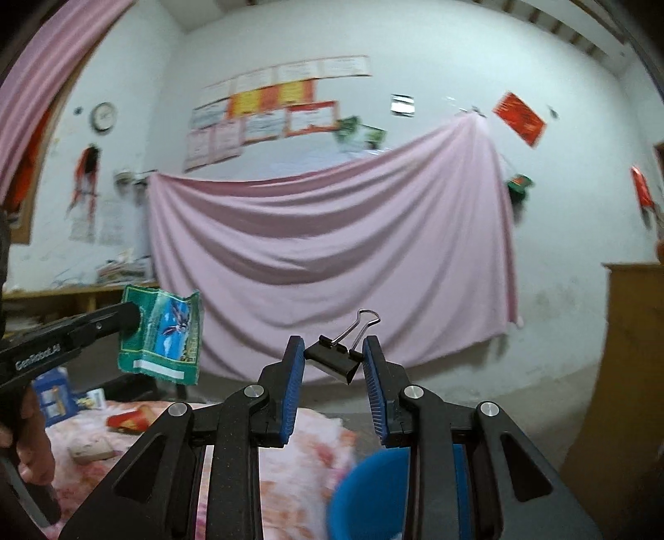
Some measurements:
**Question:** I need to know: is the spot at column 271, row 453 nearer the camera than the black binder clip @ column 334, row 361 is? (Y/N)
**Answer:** N.

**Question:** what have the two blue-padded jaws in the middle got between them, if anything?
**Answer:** a black binder clip

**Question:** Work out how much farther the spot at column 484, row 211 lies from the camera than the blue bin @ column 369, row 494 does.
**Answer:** Approx. 0.719 metres.

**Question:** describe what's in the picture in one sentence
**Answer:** A gripper holds a black binder clip in a room with a pink cloth hung on a pale wall, a floral-covered surface, a blue tub, and a second gripper at left holding a green packet.

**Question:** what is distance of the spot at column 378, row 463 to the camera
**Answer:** Approx. 0.286 metres.

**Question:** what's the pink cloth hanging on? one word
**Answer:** Wall

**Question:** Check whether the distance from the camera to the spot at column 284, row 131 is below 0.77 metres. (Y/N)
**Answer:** N.

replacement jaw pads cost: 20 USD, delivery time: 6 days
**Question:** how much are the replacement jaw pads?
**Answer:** 20 USD

